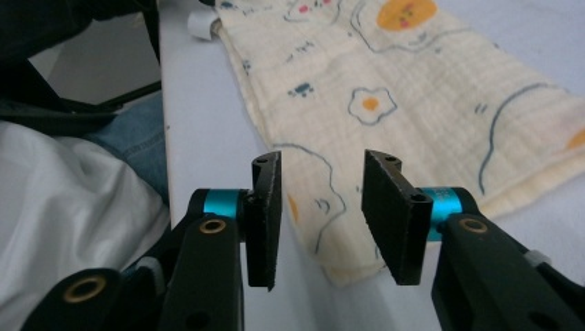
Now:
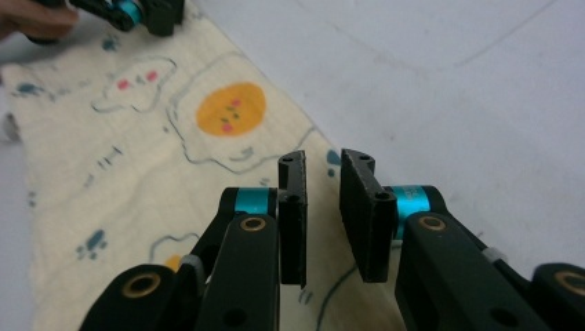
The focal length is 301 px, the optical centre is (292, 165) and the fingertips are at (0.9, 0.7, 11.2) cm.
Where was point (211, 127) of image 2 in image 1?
[391, 26]
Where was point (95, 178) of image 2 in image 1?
[295, 57]
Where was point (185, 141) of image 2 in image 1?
[368, 40]
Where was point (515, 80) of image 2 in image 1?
out of view
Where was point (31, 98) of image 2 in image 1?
[231, 11]
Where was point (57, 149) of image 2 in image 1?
[257, 41]
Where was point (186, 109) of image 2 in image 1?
[366, 19]
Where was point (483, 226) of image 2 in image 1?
out of view
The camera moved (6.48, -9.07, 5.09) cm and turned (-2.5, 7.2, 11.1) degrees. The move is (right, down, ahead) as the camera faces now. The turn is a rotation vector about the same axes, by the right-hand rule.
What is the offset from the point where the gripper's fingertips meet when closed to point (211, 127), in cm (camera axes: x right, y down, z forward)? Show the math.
Same point in image 1: (391, 26)
Lens distortion: small
Without the rotation = (391, 26) rotated by (2.5, -7.2, -11.1) degrees = (323, 1)
Disparity in y = 1 - 127 = -126 px
Pixels from centre = 1 - 165 = -164 px
Depth = (focal length * move down - pixels from centre * move ahead) / disparity = (301 * (-9.07) - (-164) * 5.09) / (-126) = (-2730.07 - (-834.76)) / (-126) = -1895.31 / (-126) = 15.0 cm
Right of the camera = (x - centre x) * depth / focal length = (211 - 292) * 15.0 / 301 = -4.0 cm
Down from the camera = (y - centre y) * depth / focal length = (127 - 165) * 15.0 / 301 = -1.9 cm
Offset = (right, down, depth) - fingertips = (-4.0, -1.9, 15.0) - (0.9, 0.7, 11.2) = (-4.9, -2.6, 3.8) cm
Between the fingers? no
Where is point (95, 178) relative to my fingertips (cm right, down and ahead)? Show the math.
Same point in image 1: (295, 57)
Lens distortion: small
Without the rotation = (295, 57) rotated by (2.5, -7.2, -11.1) degrees = (234, 46)
Disparity in x = 234 - 95 = 139 px
Pixels from centre = 234 - 292 = -58 px
Depth = (focal length * move right - pixels from centre * move ahead) / disparity = (301 * 6.48 - (-58) * 5.09) / 139 = (1950.48 - (-295.22)) / 139 = 2245.7 / 139 = 16.2 cm
Right of the camera = (x - centre x) * depth / focal length = (95 - 292) * 16.2 / 301 = -10.6 cm
Down from the camera = (y - centre y) * depth / focal length = (178 - 165) * 16.2 / 301 = 0.7 cm
Offset = (right, down, depth) - fingertips = (-10.6, 0.7, 16.2) - (0.9, 0.7, 11.2) = (-11.5, 0.0, 5.0) cm
Between the fingers? no
